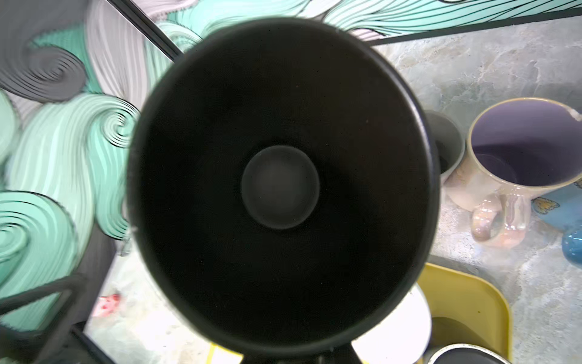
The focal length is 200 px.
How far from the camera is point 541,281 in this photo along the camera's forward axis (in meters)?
0.234

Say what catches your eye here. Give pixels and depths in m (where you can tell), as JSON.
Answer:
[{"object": "wall", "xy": [47, 142]}, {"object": "yellow tray", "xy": [466, 302], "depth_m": 0.249}]

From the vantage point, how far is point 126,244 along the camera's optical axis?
519 mm

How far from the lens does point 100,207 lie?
529 mm

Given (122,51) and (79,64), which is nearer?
(79,64)

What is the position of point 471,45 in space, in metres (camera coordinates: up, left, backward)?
(0.213, -0.294, -0.350)

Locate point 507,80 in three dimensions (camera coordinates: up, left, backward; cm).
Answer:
(14.1, -31.8, -31.2)

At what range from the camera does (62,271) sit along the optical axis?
0.479 m

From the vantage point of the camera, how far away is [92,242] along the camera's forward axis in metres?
0.522

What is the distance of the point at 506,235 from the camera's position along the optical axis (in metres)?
0.190

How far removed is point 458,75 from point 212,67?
426mm

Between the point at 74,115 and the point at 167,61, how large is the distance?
28.5cm

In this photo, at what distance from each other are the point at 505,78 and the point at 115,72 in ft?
2.719

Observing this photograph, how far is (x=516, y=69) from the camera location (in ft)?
1.026

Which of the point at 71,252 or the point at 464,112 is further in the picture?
the point at 71,252

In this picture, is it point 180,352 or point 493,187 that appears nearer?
point 493,187

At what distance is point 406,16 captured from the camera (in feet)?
1.314

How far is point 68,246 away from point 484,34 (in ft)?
3.112
